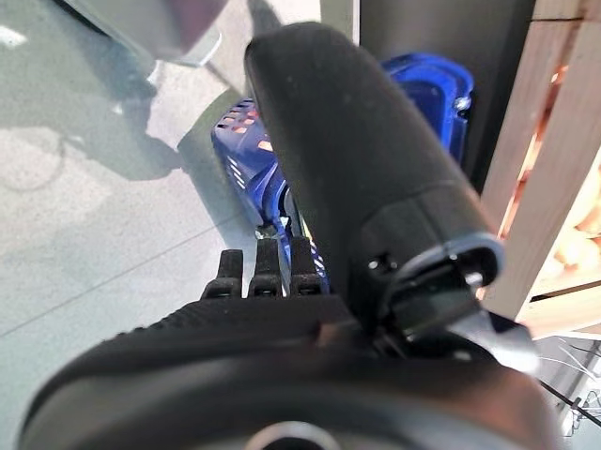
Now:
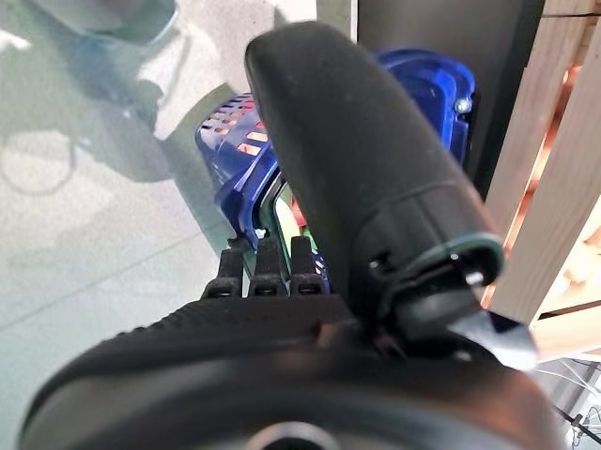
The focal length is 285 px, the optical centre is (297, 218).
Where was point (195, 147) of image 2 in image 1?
[211, 145]
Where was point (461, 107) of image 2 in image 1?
[460, 105]
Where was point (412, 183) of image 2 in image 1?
on the gripper
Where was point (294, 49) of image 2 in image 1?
on the gripper
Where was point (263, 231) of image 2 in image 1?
[286, 219]
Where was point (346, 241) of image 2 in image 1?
on the gripper
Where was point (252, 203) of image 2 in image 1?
[278, 194]
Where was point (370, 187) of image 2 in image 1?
on the gripper
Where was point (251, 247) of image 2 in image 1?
[274, 232]
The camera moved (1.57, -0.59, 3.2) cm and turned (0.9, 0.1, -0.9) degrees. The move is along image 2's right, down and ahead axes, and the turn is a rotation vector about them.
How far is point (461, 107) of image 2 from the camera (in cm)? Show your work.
In image 1: (460, 105)
Lens distortion: small
Corrected for the turn = (460, 105) rotated by (-0.9, -0.1, 0.9) degrees = (460, 113)
Disparity in y = 113 − 107 = 6 px, too small to triangulate
Estimated depth ≈ 32.8 cm
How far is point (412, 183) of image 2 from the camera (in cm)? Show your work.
In image 1: it moves with the camera, so can't triangulate
Estimated depth ≈ 5.8 cm
